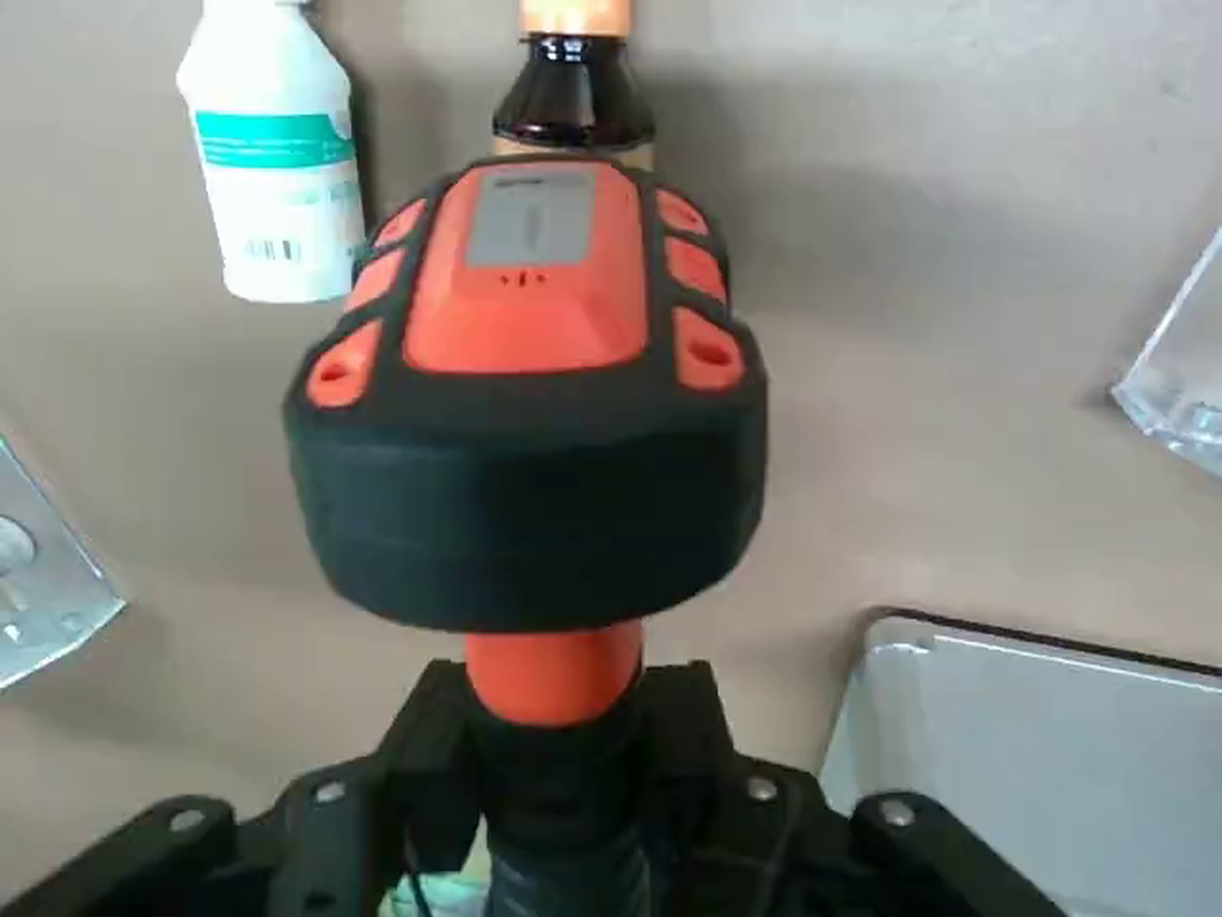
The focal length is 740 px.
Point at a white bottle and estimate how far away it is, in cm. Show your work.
Position in the image: (264, 90)
Edges: (200, 156), (352, 141)
Size in the image = √((352 - 200)² + (156 - 141)²) = 153 px
Physical size ≈ 4.2 cm
Distance = focal length · physical size / size in the image = 740 · 4.2 / 153 = 20.3 cm
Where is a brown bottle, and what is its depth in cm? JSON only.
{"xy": [575, 96], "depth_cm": 18.7}
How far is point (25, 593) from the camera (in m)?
0.393
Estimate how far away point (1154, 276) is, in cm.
20.8
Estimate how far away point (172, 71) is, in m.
0.239
